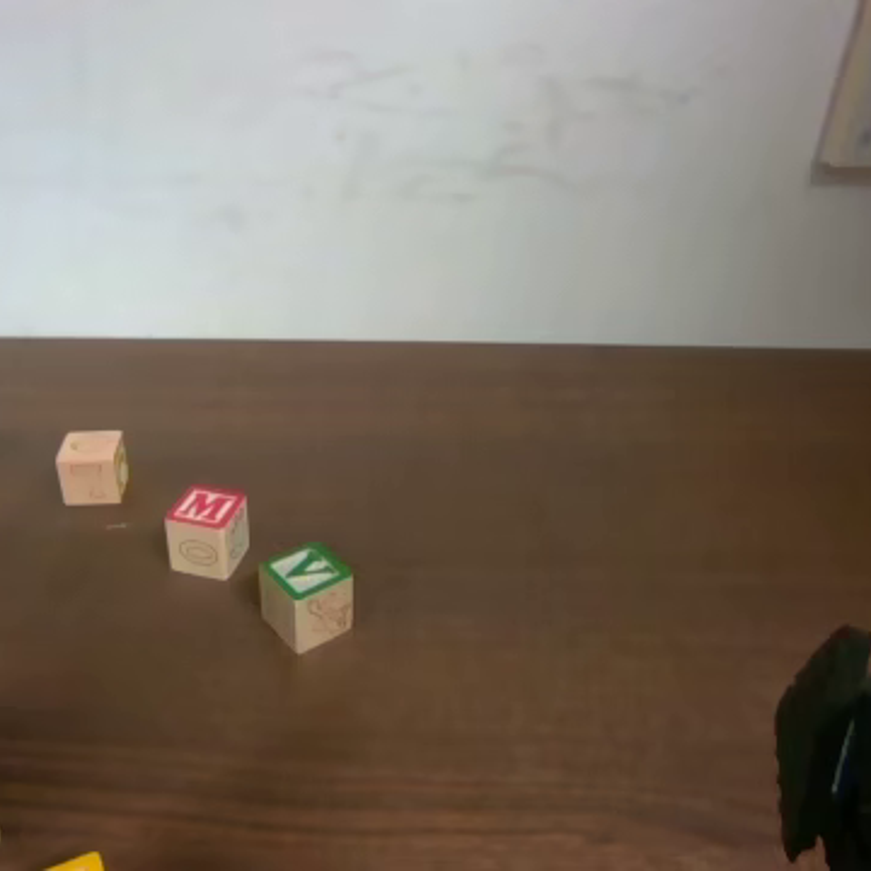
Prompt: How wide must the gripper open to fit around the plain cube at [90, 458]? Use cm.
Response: 3

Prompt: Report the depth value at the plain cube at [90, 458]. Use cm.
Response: 41

